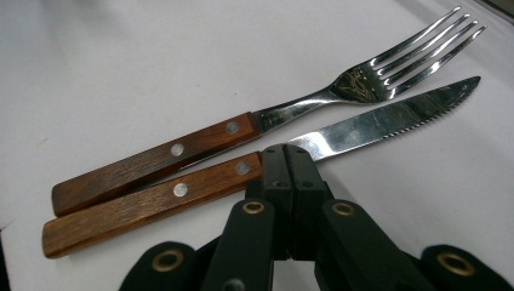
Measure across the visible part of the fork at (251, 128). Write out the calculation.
Physical size ≈ 22.1 cm
Edges: (57, 215), (484, 26)
Size in the image = √((484 - 57)² + (215 - 26)²) = 467 px
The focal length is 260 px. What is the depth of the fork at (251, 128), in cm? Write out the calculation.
Distance = focal length · physical size / size in the image = 260 · 22.1 / 467 = 12.3 cm
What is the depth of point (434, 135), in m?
0.115
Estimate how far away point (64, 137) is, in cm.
14.2
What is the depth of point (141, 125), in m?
0.138
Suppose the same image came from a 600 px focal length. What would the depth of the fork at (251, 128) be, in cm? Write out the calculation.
Distance = focal length · physical size / size in the image = 600 · 22.1 / 467 = 28.4 cm
